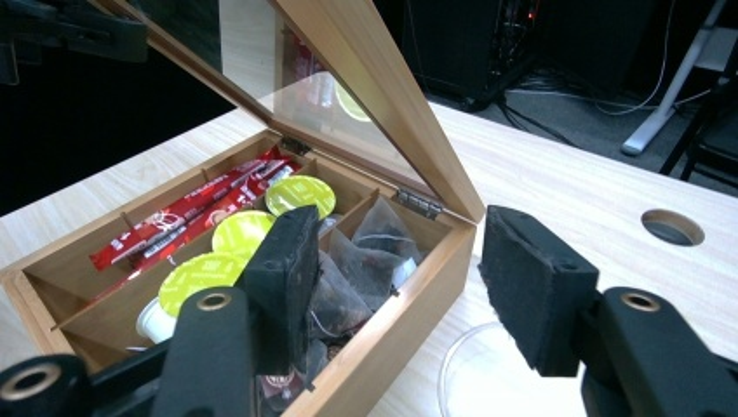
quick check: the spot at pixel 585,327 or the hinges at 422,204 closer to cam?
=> the spot at pixel 585,327
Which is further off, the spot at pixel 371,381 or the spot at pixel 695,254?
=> the spot at pixel 695,254
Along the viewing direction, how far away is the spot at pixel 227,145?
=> 49.5 cm
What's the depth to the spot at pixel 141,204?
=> 29.3 cm
